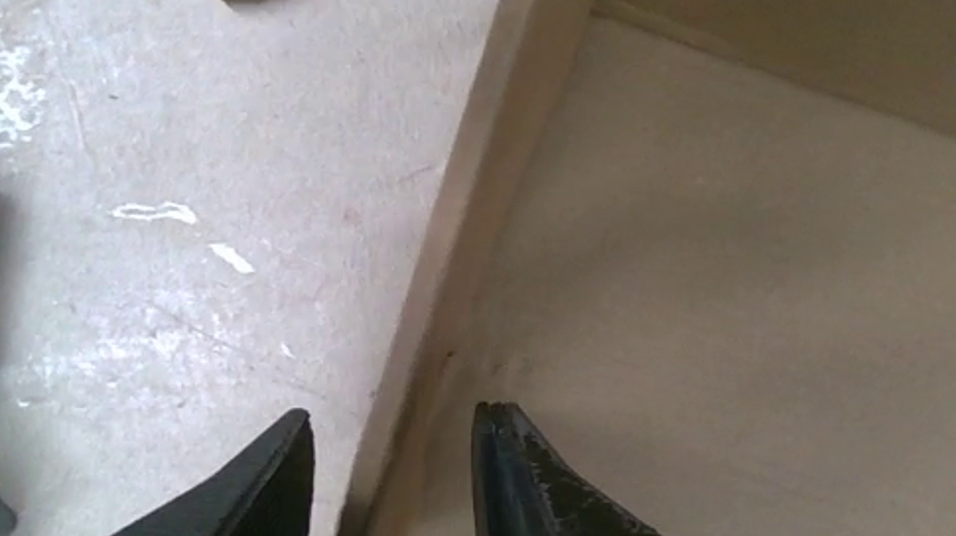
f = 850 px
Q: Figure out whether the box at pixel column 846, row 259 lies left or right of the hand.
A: right
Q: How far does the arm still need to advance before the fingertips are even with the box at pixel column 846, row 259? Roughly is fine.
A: 4 cm
